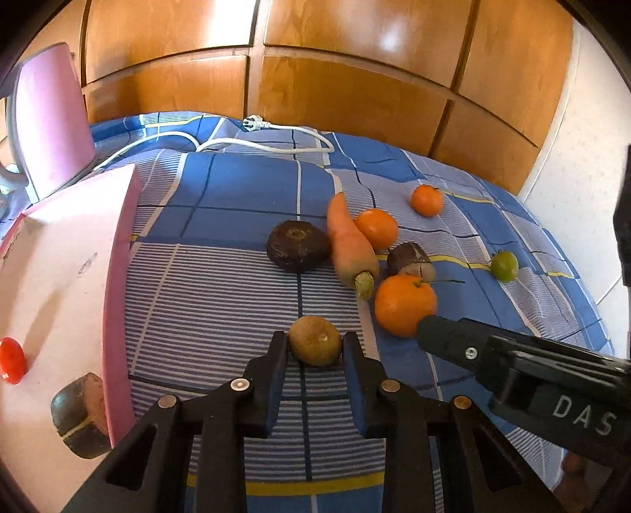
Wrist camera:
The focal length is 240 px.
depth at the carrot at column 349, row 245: 159 millimeters
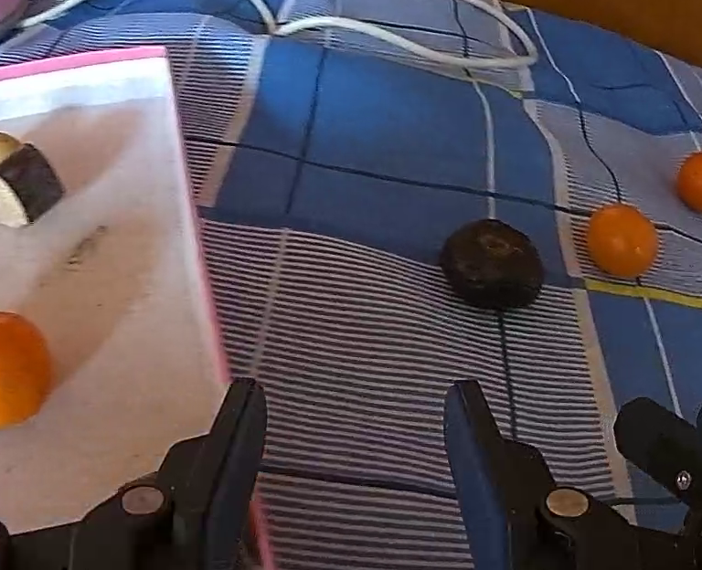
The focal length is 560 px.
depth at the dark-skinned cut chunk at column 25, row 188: 191 millimeters
